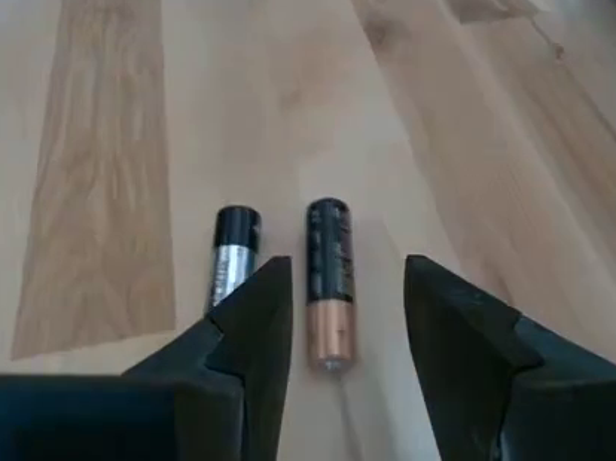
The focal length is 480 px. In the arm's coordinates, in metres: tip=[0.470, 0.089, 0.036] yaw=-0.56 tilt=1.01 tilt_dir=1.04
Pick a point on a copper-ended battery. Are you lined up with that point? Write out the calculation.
Copper-ended battery: pixel (328, 280)
Spot straight below the gripper: (341, 323)
Error right in the picture ≈ -0.003 m
Error up in the picture ≈ 0.012 m
Picture right, in the arm's axes = (cos(yaw), sin(yaw)) = (cos(-0.56), sin(-0.56)) = (0.847, -0.531)
Picture up, in the arm's axes = (-sin(yaw), cos(yaw)) = (0.531, 0.847)
Move = error right * picture right + error up * picture up = -0.003 * (0.847, -0.531) + 0.012 * (0.531, 0.847) = (0.004, 0.012) m
Target = tip + move = (0.470, 0.089) + (0.004, 0.012) = (0.474, 0.101) m
Length of the move = sqrt(0.004^2 + 0.012^2) = 0.013 m
Lined up (within 0.02 m)? 0.013 < 0.02, so yes
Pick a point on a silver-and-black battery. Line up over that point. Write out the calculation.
Silver-and-black battery: pixel (231, 256)
Spot straight below the gripper: (341, 323)
Error right in the picture ≈ -0.031 m
Error up in the picture ≈ 0.019 m
Picture right, in the arm's axes = (cos(yaw), sin(yaw)) = (cos(-0.56), sin(-0.56)) = (0.847, -0.531)
Picture up, in the arm's axes = (-sin(yaw), cos(yaw)) = (0.531, 0.847)
Move = error right * picture right + error up * picture up = -0.031 * (0.847, -0.531) + 0.019 * (0.531, 0.847) = (-0.016, 0.033) m
Target = tip + move = (0.470, 0.089) + (-0.016, 0.033) = (0.454, 0.122) m
Length of the move = sqrt((-0.016)^2 + 0.033^2) = 0.037 m
Lined up before moving (within 0.02 m)? 0.037 >= 0.02, so no
